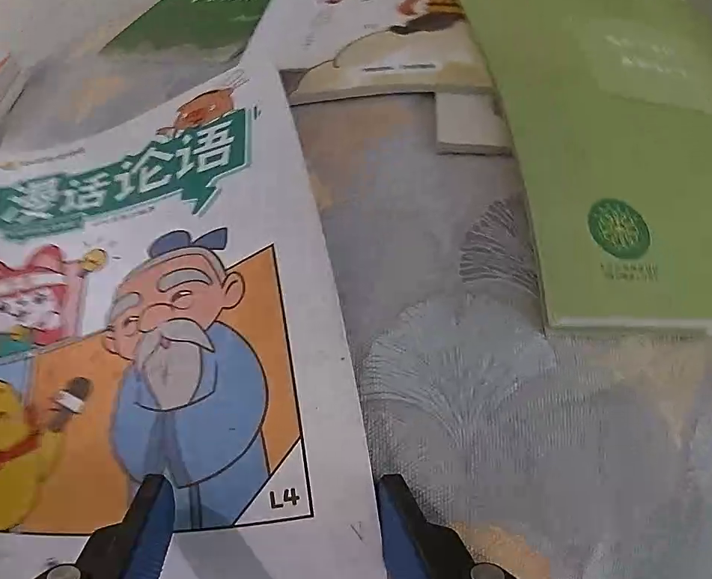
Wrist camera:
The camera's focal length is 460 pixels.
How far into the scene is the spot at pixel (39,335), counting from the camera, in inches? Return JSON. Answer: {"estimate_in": 6.3}
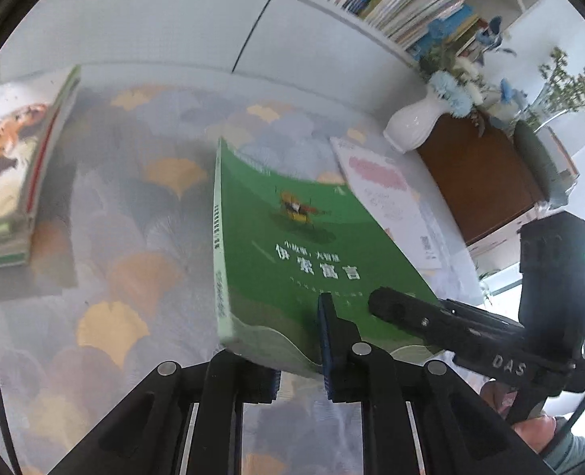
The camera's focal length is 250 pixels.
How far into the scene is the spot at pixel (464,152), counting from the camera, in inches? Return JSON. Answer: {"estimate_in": 17.2}
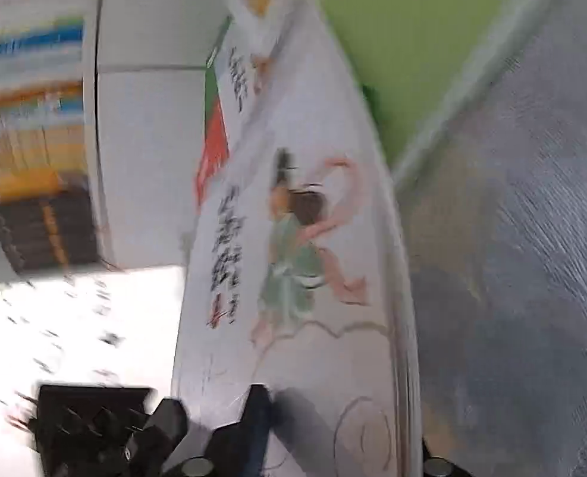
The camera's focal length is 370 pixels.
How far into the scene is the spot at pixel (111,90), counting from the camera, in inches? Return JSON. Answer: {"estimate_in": 18.1}
